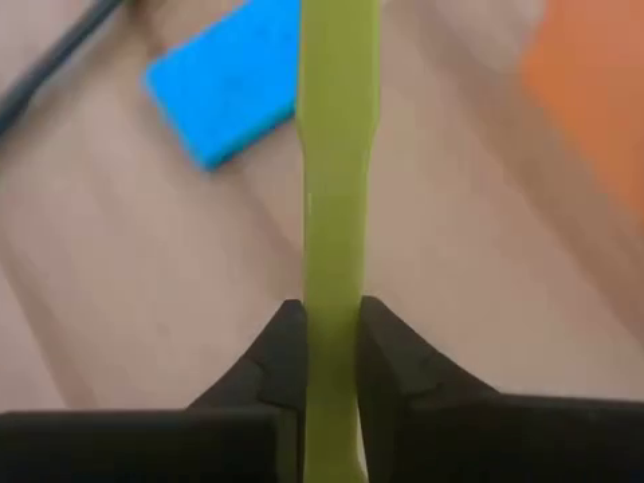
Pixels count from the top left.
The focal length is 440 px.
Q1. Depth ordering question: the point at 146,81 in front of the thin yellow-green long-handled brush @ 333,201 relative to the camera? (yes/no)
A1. No

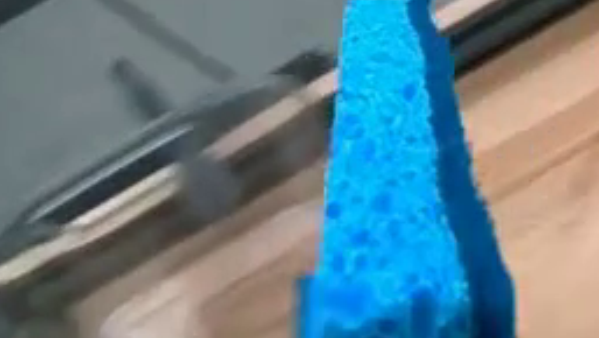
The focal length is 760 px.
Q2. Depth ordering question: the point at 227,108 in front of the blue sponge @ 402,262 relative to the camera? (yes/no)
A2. No

